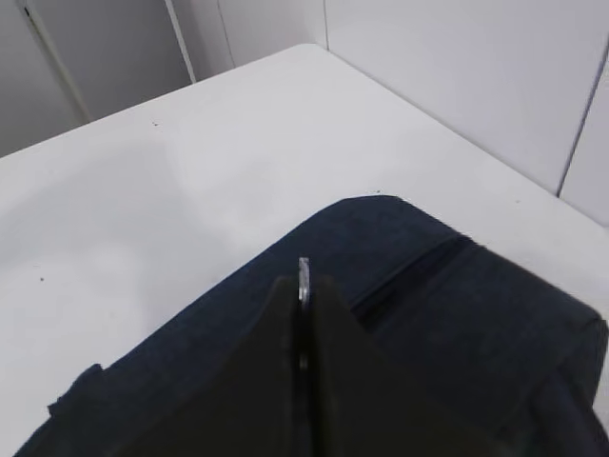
how about the point at column 436, row 120, is it farther than 0.92 meters from the camera
=> no
Would you say the point at column 58, row 124 is behind the point at column 273, row 160, depth-wise, from the camera's view?
=> yes
What's the depth to the point at column 181, row 190 (meters)?
=> Roughly 0.54 meters.
